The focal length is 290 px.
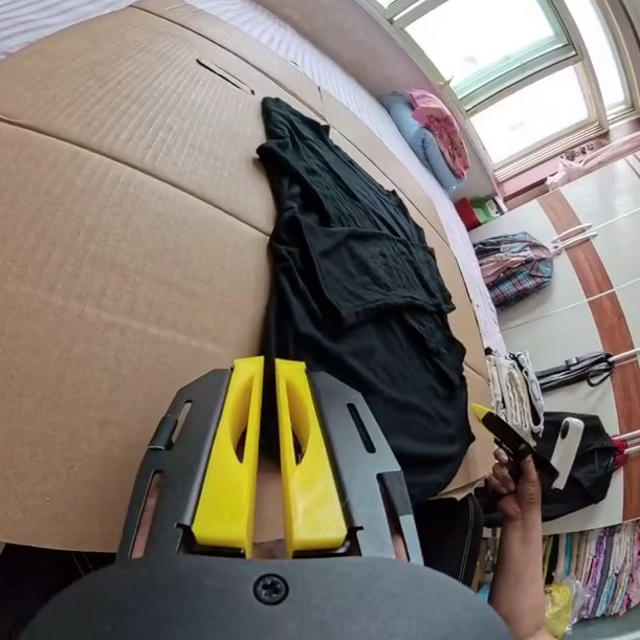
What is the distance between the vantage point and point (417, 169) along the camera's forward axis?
6.325ft

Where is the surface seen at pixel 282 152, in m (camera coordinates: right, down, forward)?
(-0.052, -0.283, 0.459)

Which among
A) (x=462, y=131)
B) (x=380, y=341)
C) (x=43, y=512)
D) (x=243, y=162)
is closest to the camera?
(x=43, y=512)

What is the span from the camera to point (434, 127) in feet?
7.050

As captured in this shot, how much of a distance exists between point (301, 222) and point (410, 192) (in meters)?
1.064

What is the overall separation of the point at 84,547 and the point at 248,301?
10.92 inches

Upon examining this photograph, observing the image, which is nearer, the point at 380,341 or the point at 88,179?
the point at 88,179

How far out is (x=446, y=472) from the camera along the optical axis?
0.564 metres

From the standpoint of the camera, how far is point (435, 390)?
2.072 ft

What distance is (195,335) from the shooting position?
252mm

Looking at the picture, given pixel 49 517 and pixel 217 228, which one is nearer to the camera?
pixel 49 517

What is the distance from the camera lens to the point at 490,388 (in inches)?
45.09

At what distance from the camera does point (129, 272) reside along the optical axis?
0.222 metres

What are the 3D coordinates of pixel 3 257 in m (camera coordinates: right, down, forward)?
(-0.236, -0.061, 0.138)

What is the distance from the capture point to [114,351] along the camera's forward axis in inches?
7.49

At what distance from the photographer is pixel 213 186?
0.347 meters

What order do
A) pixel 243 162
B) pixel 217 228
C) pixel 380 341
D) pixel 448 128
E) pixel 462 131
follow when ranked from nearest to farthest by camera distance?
pixel 217 228 → pixel 243 162 → pixel 380 341 → pixel 448 128 → pixel 462 131

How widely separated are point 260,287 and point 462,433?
25.34 inches

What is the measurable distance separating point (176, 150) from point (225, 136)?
123mm

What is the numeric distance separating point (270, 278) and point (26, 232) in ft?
0.876

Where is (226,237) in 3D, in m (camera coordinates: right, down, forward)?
(-0.105, -0.099, 0.329)

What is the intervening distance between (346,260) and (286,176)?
0.554 ft

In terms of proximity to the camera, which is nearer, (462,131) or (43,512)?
(43,512)
